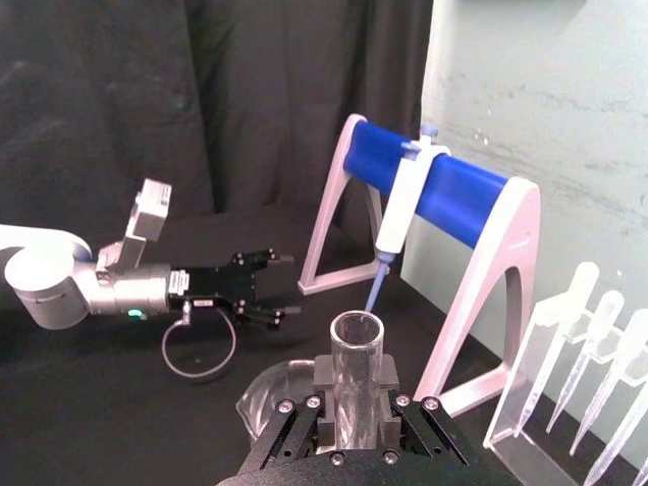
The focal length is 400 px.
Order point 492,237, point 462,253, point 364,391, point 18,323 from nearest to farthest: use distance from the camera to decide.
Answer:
point 364,391, point 492,237, point 18,323, point 462,253

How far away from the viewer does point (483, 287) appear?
36.2 centimetres

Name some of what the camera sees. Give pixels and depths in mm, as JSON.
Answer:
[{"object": "tube", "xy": [357, 356], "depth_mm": 130}]

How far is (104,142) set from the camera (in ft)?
2.368

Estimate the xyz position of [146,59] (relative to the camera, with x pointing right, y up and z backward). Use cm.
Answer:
(-30.7, 31.7, -68.7)

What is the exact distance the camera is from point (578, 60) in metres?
0.642

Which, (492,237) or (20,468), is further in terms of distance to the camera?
(20,468)

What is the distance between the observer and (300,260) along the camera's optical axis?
0.729 meters

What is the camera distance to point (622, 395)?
2.280ft

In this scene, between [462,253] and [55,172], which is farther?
[462,253]

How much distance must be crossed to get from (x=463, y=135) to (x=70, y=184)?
2.595 ft

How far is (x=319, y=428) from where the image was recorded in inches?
5.22

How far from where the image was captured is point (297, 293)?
643 millimetres

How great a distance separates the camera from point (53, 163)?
705 millimetres

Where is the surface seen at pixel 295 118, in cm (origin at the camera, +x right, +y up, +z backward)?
(-6.0, 26.7, -86.1)

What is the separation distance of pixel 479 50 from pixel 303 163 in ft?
1.405

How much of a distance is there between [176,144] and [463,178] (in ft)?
1.925

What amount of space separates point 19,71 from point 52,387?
19.59 inches
